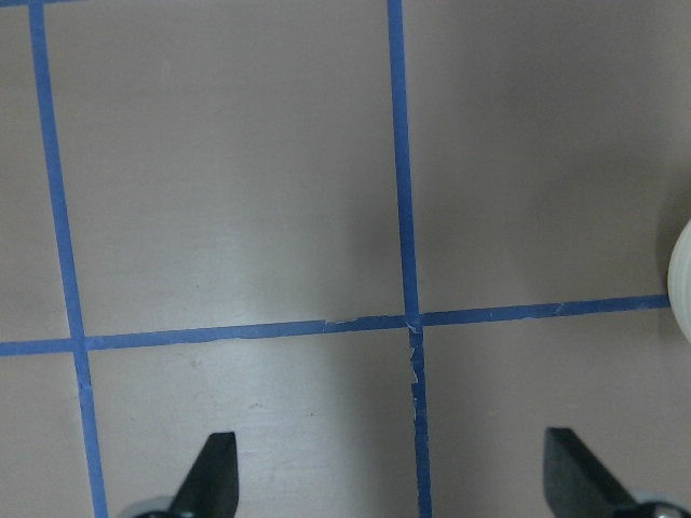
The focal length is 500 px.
Can you tell if the spot at (63, 317) is more than 8 in away from the camera?
Yes.

How far does the spot at (398, 353) lie from the point of view of this shot? I need it in inches.
14.1 in.

How far into the scene is the spot at (228, 269), counting from the camera? I need it in inches.
13.8 in.

i need the depth for the spot at (676, 128)
I need it in inches.
13.6 in.

How far is the spot at (63, 317) located from the spot at (676, 128)? I need it in inches.
17.6 in.

Depth estimate for the spot at (555, 50), please. I need it in inches.
13.3 in.

Could you estimate how far the spot at (472, 493) is from the camera? I need it in inches.
14.6 in.

depth of the spot at (597, 380)
I need it in inches.
14.3 in.

